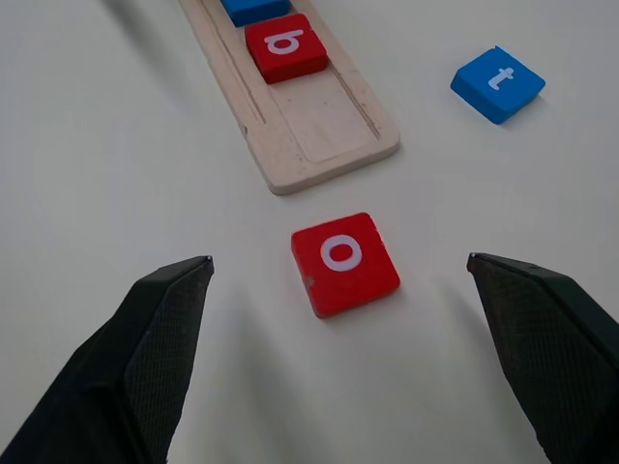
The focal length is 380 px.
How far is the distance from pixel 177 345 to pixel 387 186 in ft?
0.388

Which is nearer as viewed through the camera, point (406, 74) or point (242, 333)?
point (242, 333)

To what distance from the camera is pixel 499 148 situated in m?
0.180

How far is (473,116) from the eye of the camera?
18.6 cm

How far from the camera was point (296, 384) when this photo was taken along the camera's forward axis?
134 millimetres

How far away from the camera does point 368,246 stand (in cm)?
14.0

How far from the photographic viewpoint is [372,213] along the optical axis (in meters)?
0.162

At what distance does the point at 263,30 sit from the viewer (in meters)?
0.181

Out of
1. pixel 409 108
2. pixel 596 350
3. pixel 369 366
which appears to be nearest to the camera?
pixel 596 350

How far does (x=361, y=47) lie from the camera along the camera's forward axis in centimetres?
19.8

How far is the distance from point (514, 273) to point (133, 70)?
0.187 metres

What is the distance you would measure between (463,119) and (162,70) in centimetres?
15.0

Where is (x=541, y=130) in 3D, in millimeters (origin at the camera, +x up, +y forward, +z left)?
(50, 186, -116)

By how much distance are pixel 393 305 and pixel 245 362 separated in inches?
2.32

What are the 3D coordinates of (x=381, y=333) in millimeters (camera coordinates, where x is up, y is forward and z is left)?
(-38, 142, -29)

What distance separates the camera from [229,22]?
0.633ft

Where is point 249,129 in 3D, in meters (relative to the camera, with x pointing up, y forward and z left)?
(0.045, 0.169, 0.025)

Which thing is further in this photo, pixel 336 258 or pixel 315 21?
pixel 315 21

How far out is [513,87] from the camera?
6.95 inches

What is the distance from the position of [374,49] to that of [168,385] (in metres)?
0.188

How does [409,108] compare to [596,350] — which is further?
[409,108]

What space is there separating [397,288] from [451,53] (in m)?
0.135

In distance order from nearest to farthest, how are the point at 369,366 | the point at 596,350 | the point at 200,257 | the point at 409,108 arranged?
the point at 596,350 → the point at 200,257 → the point at 369,366 → the point at 409,108
